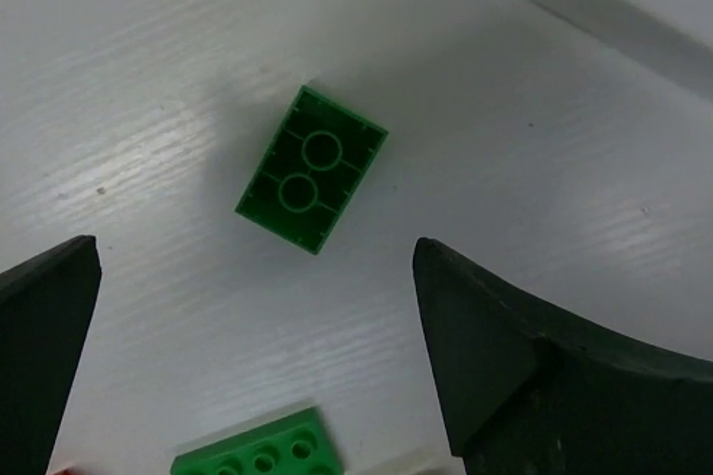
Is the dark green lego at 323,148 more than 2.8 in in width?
nope
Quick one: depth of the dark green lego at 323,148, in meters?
0.191 m
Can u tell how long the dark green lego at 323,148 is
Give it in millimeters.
47 mm
